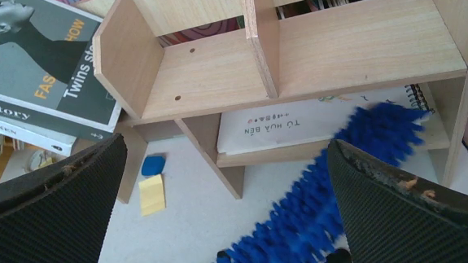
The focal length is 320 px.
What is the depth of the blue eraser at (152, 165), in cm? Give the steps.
Real size ~ 4.6 cm
Edge pixels: (142, 165), (164, 165)
Apparent size = 164 - 142 = 22 px
Distance from the camera = focal length * real size / apparent size = 320 * 4.6 / 22 = 66.9 cm
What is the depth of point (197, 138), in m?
0.450
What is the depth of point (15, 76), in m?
0.369
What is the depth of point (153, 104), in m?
0.434
